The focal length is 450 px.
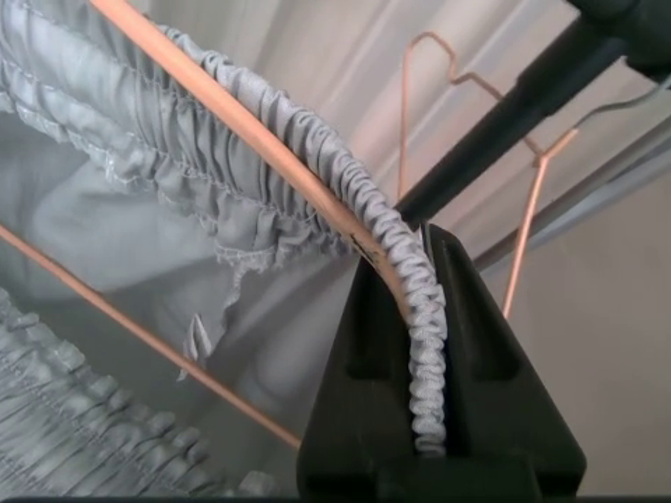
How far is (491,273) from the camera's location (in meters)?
1.370

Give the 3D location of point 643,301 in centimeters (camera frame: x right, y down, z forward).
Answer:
(74.2, 12.0, 102.6)

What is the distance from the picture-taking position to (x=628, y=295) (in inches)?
41.65

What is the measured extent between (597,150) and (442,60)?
568 millimetres

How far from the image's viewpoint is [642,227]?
1057mm

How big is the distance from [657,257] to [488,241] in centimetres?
59.4

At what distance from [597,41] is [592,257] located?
1145mm

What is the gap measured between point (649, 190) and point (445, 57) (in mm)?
616

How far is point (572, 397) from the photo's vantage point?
1.126 meters

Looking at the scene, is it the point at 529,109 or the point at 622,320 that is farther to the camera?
the point at 622,320

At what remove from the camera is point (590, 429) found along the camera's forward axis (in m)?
1.075

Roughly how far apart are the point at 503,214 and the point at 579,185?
249 mm

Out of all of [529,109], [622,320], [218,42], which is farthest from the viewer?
[622,320]

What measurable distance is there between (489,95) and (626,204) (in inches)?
18.47

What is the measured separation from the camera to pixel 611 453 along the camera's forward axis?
40.46 inches

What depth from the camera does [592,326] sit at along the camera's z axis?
3.669ft

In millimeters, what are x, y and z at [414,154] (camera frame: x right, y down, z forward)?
(208, -256, 1177)

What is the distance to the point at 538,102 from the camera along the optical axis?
19.2 centimetres

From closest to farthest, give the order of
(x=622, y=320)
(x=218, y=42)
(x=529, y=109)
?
(x=529, y=109), (x=218, y=42), (x=622, y=320)

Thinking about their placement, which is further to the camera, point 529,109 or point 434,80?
point 434,80

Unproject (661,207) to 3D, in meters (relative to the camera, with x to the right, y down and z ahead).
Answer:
(0.791, -0.107, 1.029)

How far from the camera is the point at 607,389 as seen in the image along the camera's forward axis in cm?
106.1
